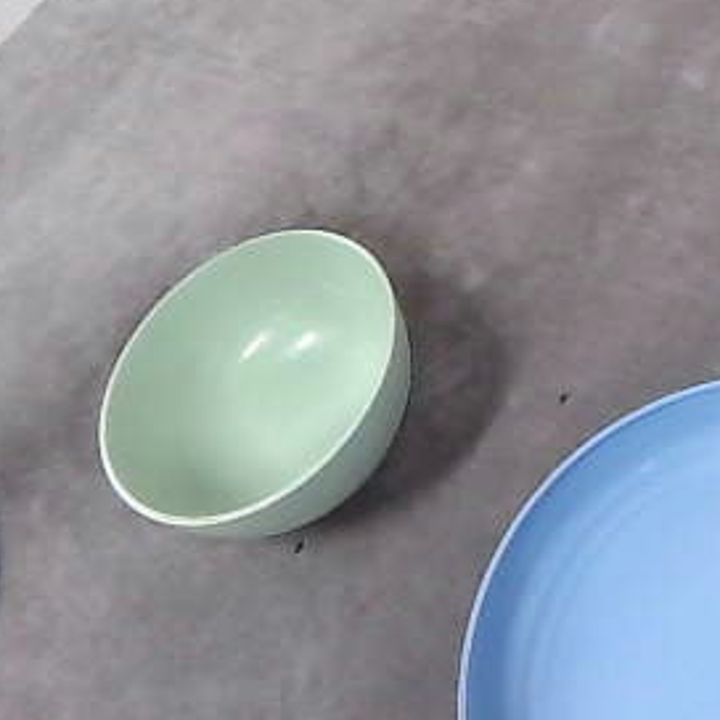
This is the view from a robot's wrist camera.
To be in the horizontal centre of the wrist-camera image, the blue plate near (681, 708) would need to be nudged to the left.
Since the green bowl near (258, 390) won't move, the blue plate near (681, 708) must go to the left in the image to meet it.
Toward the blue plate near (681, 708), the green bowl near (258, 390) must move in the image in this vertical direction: down.
